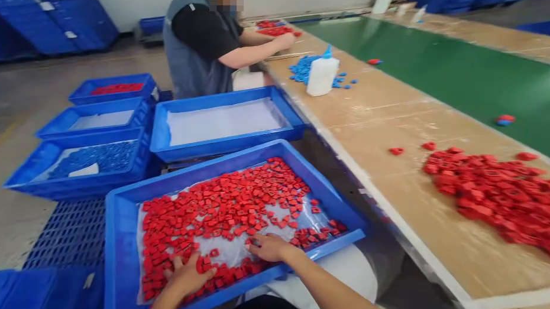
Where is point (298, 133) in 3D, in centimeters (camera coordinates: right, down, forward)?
(9.3, -11.6, 78.4)

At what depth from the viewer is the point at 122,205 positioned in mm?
542

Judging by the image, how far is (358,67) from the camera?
85.9 cm

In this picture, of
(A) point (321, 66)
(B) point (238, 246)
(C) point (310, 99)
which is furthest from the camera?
(C) point (310, 99)

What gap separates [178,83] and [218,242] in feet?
3.487

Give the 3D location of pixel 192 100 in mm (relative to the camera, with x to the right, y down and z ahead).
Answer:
(-421, -367, 900)

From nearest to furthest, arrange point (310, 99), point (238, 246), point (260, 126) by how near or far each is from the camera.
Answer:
point (238, 246) < point (310, 99) < point (260, 126)

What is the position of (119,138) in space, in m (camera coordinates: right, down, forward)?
(-1.091, -0.151, 1.170)

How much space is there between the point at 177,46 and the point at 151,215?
3.095ft

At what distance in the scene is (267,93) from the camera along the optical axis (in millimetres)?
965

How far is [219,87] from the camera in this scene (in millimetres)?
950

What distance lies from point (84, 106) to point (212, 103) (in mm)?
1364

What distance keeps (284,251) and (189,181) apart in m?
0.448

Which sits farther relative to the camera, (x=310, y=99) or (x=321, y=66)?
(x=310, y=99)

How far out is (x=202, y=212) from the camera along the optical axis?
1.965ft

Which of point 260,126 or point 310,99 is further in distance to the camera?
point 260,126

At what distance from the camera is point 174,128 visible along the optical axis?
936 mm

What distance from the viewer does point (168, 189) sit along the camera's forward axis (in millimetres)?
636

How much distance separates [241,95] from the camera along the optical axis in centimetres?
93.4

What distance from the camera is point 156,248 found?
517 mm

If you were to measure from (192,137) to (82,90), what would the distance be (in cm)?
161.0

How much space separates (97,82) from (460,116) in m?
2.568
